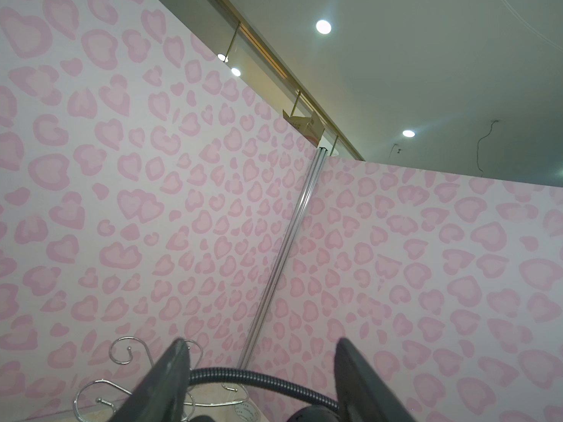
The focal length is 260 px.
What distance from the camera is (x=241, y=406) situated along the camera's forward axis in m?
0.831

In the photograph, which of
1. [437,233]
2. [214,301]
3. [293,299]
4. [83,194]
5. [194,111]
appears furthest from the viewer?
[293,299]

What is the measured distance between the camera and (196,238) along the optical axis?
778 millimetres

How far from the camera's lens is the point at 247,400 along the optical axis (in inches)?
35.77

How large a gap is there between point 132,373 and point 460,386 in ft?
2.890

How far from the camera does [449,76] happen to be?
6.437 feet

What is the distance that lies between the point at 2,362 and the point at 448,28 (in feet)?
7.805

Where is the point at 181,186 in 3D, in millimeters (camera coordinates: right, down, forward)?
(-289, -66, 708)

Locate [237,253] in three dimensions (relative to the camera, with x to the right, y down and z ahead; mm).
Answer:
(-163, 144, 915)

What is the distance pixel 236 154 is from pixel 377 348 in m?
0.718

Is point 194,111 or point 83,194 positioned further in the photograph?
point 194,111

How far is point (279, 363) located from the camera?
98.0cm

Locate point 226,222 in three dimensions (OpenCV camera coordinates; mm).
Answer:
(-190, 36, 848)

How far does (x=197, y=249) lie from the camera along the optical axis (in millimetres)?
789

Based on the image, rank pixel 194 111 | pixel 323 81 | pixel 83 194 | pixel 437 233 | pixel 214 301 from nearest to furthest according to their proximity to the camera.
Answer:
1. pixel 83 194
2. pixel 194 111
3. pixel 437 233
4. pixel 214 301
5. pixel 323 81

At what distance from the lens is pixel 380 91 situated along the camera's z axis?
2.379 meters

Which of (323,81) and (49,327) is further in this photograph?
(323,81)

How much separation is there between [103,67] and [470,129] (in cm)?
281.5

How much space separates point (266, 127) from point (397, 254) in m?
0.585

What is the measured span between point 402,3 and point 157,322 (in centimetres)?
202.8

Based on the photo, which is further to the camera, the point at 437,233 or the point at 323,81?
the point at 323,81

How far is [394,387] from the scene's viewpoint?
768 mm

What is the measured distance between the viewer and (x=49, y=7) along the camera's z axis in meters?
0.434
